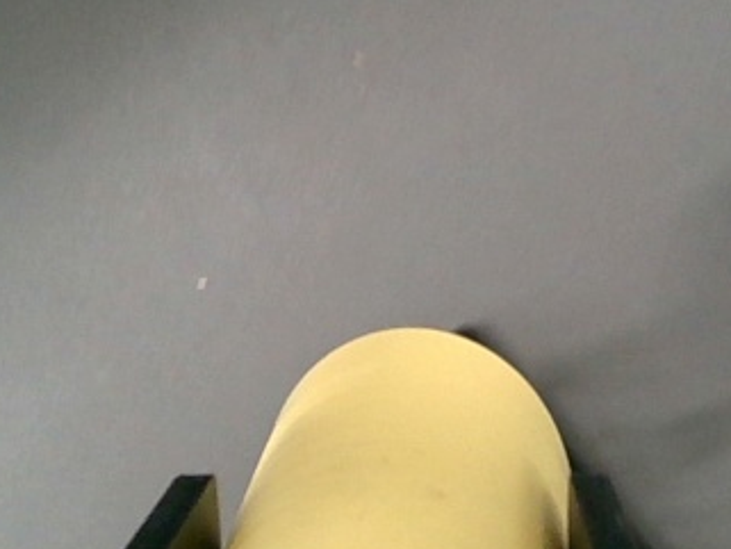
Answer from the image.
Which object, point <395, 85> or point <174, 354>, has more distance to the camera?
Point <174, 354>.
